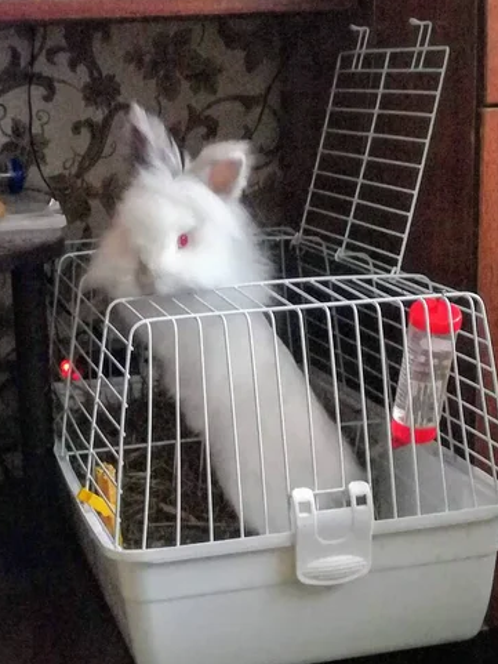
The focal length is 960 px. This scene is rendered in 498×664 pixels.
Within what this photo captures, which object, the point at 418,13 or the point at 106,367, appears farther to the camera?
the point at 106,367

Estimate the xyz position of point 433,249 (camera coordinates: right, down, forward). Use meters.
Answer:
(0.21, -0.10, 1.11)

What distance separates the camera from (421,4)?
1.10 m

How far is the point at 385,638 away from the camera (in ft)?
3.29

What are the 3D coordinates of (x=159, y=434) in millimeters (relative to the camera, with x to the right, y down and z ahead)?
(-116, 132, 1248)

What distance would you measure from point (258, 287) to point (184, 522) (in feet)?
0.95

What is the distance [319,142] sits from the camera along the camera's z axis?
141 centimetres

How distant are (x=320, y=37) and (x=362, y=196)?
28 centimetres

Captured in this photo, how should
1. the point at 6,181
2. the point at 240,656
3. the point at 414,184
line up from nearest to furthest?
1. the point at 240,656
2. the point at 414,184
3. the point at 6,181

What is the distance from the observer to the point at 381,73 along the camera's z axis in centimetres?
121

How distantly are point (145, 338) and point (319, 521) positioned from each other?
366 millimetres

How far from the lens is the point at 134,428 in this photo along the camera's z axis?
127 cm

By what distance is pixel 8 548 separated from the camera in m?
1.32

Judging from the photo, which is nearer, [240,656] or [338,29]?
[240,656]

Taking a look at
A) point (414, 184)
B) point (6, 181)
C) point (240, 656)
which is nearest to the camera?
point (240, 656)

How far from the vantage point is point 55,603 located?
1.19 meters

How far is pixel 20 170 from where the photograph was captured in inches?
53.1

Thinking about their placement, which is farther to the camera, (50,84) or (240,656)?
(50,84)

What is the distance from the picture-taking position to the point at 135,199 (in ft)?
3.58

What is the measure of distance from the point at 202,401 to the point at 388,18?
526 mm

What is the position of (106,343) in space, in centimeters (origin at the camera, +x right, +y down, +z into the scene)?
(-16, 1, 107)

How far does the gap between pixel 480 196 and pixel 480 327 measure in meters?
0.14

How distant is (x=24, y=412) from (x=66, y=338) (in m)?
0.34
